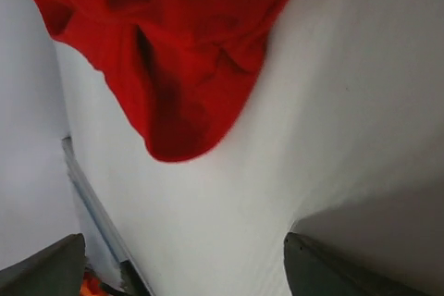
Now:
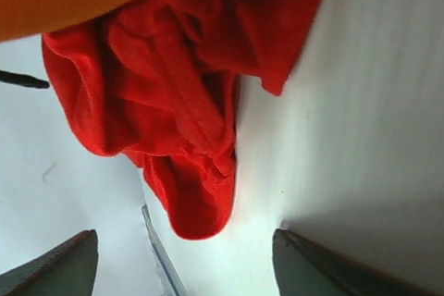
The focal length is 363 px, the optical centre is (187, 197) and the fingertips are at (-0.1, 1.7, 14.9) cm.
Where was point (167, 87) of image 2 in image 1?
out of view
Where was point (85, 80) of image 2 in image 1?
out of view
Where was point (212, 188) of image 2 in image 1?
[208, 96]
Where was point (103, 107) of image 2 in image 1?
out of view
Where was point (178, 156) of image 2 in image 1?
[168, 49]
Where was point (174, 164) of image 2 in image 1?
[155, 63]
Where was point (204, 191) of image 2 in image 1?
[189, 104]
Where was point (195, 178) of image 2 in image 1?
[177, 85]
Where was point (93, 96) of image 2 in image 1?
out of view
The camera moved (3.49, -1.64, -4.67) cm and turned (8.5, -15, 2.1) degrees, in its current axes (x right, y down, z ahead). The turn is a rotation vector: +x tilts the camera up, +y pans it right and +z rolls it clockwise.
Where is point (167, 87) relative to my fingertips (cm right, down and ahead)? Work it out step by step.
In image 1: out of view, so can't triangulate
Depth by eye ≈ 13.1 cm
Right of the camera = (x - centre x) · depth / focal length = (167 - 187) · 13.1 / 363 = -0.7 cm
Down from the camera = (y - centre y) · depth / focal length = (87 - 197) · 13.1 / 363 = -4.0 cm
Offset = (right, down, depth) - fingertips = (-0.7, -4.0, 13.1) - (-0.1, 1.7, 14.9) = (-0.6, -5.7, -1.8) cm
Would the fingertips close on that exact spot? no
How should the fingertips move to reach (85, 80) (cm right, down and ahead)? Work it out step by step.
In image 1: out of view, so can't triangulate
Depth by eye ≈ 13.3 cm
Right of the camera = (x - centre x) · depth / focal length = (85 - 187) · 13.3 / 363 = -3.7 cm
Down from the camera = (y - centre y) · depth / focal length = (80 - 197) · 13.3 / 363 = -4.3 cm
Offset = (right, down, depth) - fingertips = (-3.7, -4.3, 13.3) - (-0.1, 1.7, 14.9) = (-3.6, -6.0, -1.6) cm
Would the fingertips close on that exact spot? no
